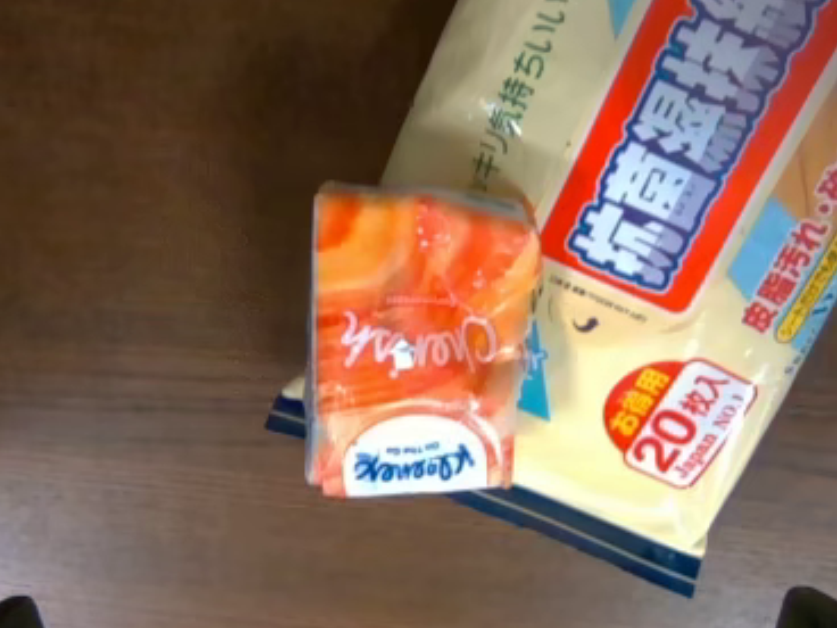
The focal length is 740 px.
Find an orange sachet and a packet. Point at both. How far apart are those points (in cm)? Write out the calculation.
Orange sachet: at (426, 258), depth ≈ 17.0 cm
Packet: at (644, 96), depth ≈ 17.7 cm
Offset in the image plane ≈ 6.6 cm
Depth offset = 17.7 − 17.0 = 0.7 cm
Total distance = √(offset in the image plane² + depth offset²) = √(6.6² + 0.7²) = 6.6 cm
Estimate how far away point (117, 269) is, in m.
0.223
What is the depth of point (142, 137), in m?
0.213
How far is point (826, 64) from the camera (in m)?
0.168
